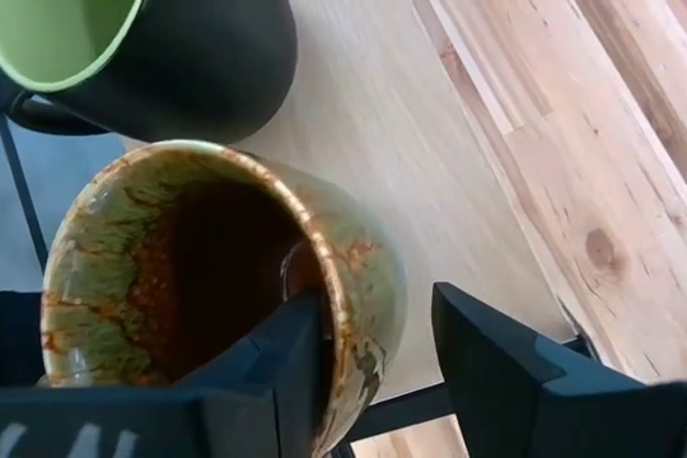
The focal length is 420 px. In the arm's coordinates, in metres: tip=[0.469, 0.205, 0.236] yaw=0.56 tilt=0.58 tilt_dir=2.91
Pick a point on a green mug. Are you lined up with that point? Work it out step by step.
Green mug: at (183, 64)
Spot straight below the gripper: (382, 301)
Gap right in the picture ~ -0.074 m
Gap up in the picture ~ 0.078 m
Picture right, in the arm's axes = (cos(yaw), sin(yaw)) = (cos(0.56), sin(0.56)) = (0.847, 0.531)
Picture up, in the arm's axes = (-sin(yaw), cos(yaw)) = (-0.531, 0.847)
Move = gap right * picture right + gap up * picture up = -0.074 * (0.847, 0.531) + 0.078 * (-0.531, 0.847) = (-0.104, 0.027) m
New position = tip + move = (0.469, 0.205) + (-0.104, 0.027) = (0.365, 0.232) m
Distance to move = sqrt((-0.104)**2 + 0.027**2) = 0.107 m
Lined up (within 0.02 m)? 0.107 >= 0.02, so no
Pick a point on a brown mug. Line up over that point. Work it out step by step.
Brown mug: at (195, 266)
Spot straight below the gripper: (382, 301)
Gap right in the picture ~ -0.072 m
Gap up in the picture ~ 0.007 m
Picture right, in the arm's axes = (cos(yaw), sin(yaw)) = (cos(0.56), sin(0.56)) = (0.847, 0.531)
Picture up, in the arm's axes = (-sin(yaw), cos(yaw)) = (-0.531, 0.847)
Move = gap right * picture right + gap up * picture up = -0.072 * (0.847, 0.531) + 0.007 * (-0.531, 0.847) = (-0.065, -0.032) m
New position = tip + move = (0.469, 0.205) + (-0.065, -0.032) = (0.404, 0.173) m
Distance to move = sqrt((-0.065)**2 + (-0.032)**2) = 0.072 m
Lined up before the move (within 0.02 m)? 0.072 >= 0.02, so no
